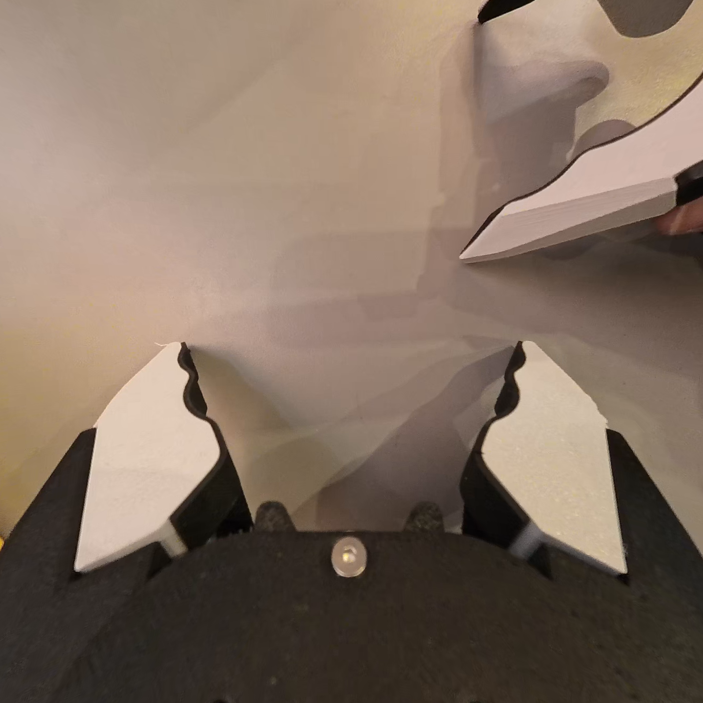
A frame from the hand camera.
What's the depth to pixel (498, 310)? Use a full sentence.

The distance from the camera to pixel (498, 310) comes out to 13.4 centimetres.

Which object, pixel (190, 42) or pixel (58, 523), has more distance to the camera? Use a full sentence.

Between pixel (58, 523) and pixel (190, 42), the one that lies farther from the camera is pixel (190, 42).

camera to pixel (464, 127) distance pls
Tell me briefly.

The depth of pixel (464, 127) is 14.1 centimetres.

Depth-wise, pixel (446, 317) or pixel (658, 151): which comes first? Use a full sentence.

The nearer to the camera, of pixel (446, 317) and pixel (658, 151), is pixel (658, 151).

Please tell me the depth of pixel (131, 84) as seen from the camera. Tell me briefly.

Pixel (131, 84) lies at roughly 14.2 centimetres from the camera.

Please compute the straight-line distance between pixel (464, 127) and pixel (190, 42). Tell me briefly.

The estimated distance from pixel (190, 42) to pixel (464, 127) is 13.9 centimetres.

